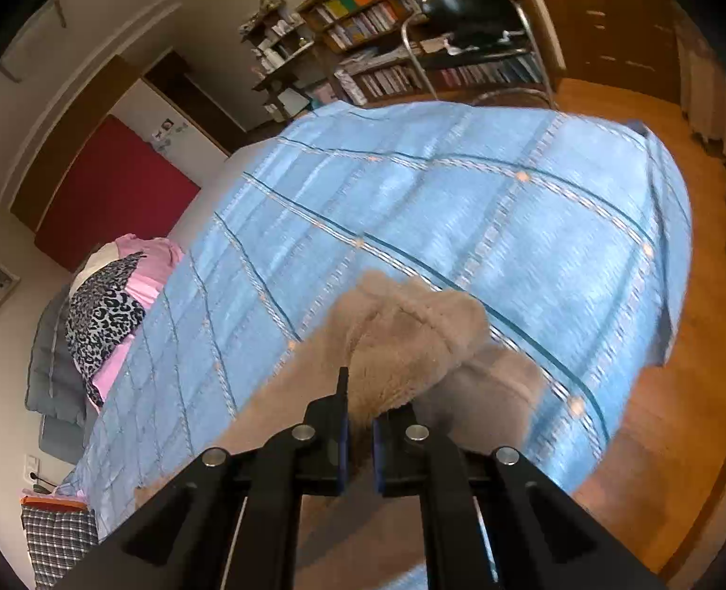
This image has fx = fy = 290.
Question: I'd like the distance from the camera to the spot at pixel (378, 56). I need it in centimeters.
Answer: Estimated at 164.6 centimeters.

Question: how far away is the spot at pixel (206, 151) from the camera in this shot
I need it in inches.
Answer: Maybe 121.0 inches.

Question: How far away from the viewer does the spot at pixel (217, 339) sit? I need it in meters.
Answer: Its depth is about 0.426 meters.

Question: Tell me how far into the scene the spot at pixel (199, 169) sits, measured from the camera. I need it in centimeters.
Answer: It's about 305.8 centimeters away.

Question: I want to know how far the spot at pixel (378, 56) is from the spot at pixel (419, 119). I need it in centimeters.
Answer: I'd say 200.2 centimeters.

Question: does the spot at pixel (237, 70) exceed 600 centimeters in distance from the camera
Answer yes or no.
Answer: No.

